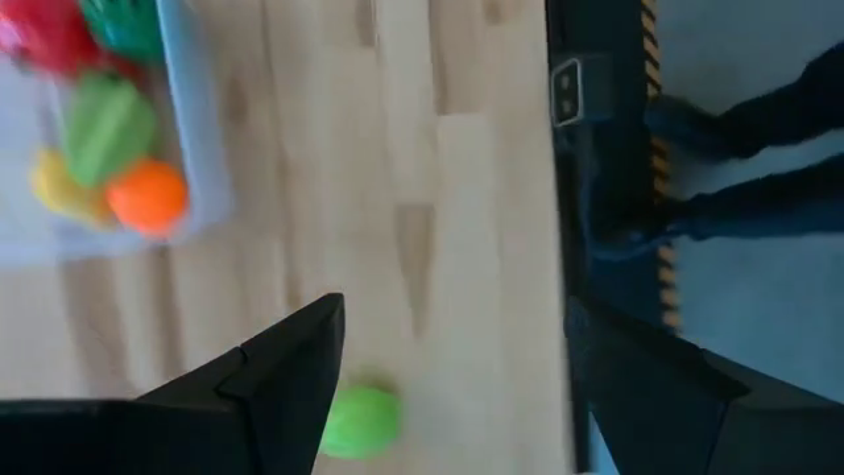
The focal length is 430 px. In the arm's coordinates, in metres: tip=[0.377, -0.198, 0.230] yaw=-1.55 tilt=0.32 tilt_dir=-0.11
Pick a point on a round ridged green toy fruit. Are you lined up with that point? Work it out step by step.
Round ridged green toy fruit: pixel (110, 131)
Spot straight below the gripper: (427, 255)
Error right in the picture ≈ -0.211 m
Error up in the picture ≈ 0.088 m
Picture right, in the arm's axes = (cos(yaw), sin(yaw)) = (cos(-1.55), sin(-1.55)) = (0.021, -1.000)
Picture up, in the arm's axes = (-sin(yaw), cos(yaw)) = (1.000, 0.021)
Move = error right × picture right + error up × picture up = -0.211 × (0.021, -1.000) + 0.088 × (1.000, 0.021) = (0.084, 0.213) m
Goal = tip + move = (0.377, -0.198) + (0.084, 0.213) = (0.461, 0.015) m
Distance to move = √(0.084² + 0.213²) = 0.229 m
Lined up (within 0.02 m)? 0.229 ≥ 0.02, so no
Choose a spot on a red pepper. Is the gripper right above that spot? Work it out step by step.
Red pepper: pixel (45, 34)
Spot straight below the gripper: (427, 255)
Error right in the picture ≈ -0.253 m
Error up in the picture ≈ 0.152 m
Picture right, in the arm's axes = (cos(yaw), sin(yaw)) = (cos(-1.55), sin(-1.55)) = (0.021, -1.000)
Picture up, in the arm's axes = (-sin(yaw), cos(yaw)) = (1.000, 0.021)
Move = error right × picture right + error up × picture up = -0.253 × (0.021, -1.000) + 0.152 × (1.000, 0.021) = (0.147, 0.256) m
Goal = tip + move = (0.377, -0.198) + (0.147, 0.256) = (0.524, 0.058) m
Distance to move = √(0.147² + 0.256²) = 0.295 m
Lined up (within 0.02 m)? 0.295 ≥ 0.02, so no
